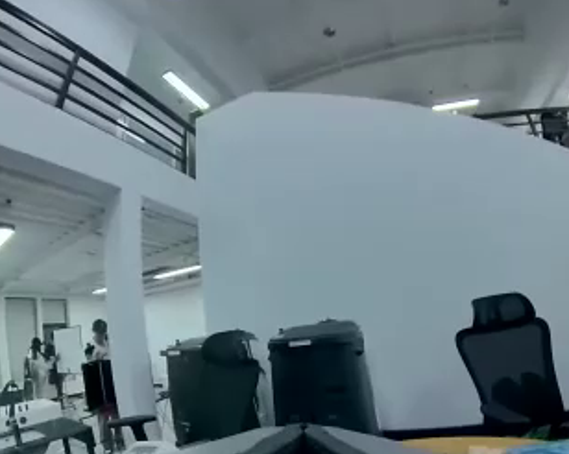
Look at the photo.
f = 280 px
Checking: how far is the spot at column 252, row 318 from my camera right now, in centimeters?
214.4 centimeters
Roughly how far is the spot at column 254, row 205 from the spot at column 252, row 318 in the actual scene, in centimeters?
94.5 centimeters
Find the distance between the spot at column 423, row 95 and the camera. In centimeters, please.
471.1 centimeters
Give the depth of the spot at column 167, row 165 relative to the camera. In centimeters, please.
248.1 centimeters
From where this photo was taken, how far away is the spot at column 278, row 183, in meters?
2.389 meters
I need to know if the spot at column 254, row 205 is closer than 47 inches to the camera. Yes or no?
no
